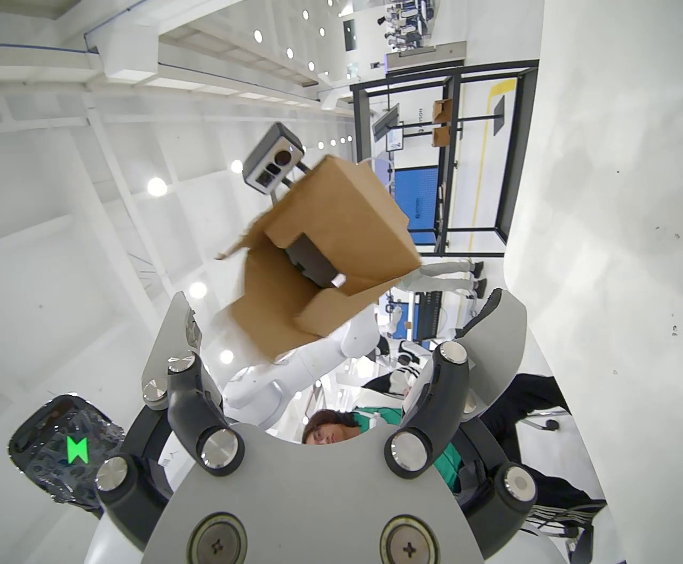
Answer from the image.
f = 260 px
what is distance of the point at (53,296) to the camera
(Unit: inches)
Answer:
91.7 in
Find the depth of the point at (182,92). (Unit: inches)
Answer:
133.3 in
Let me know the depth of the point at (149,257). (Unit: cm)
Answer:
309.1 cm
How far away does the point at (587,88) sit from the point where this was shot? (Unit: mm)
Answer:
232 mm
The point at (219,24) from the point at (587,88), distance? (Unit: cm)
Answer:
464.2 cm
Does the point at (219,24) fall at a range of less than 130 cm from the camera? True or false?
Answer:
false
